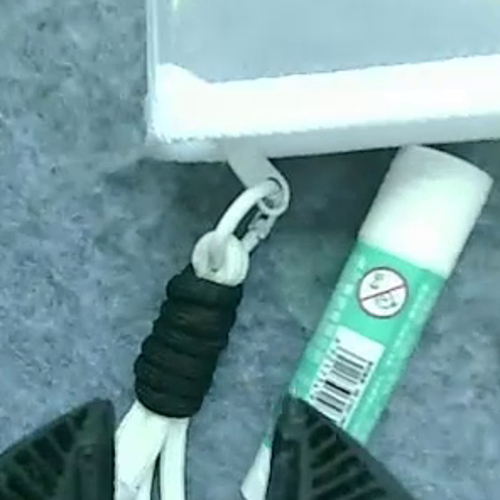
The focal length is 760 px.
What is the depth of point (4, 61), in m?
0.190
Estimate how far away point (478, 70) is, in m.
0.136
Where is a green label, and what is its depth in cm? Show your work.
Position in the image: (377, 311)
Opposite edges: (321, 320), (406, 361)
Size in the image = sqrt((406 - 321)**2 + (361 - 320)**2) = 94 px
Actual size ~ 1.9 cm
Distance from the camera = focal length * actual size / size in the image = 760 * 1.9 / 94 = 15.4 cm
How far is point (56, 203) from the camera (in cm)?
18.7
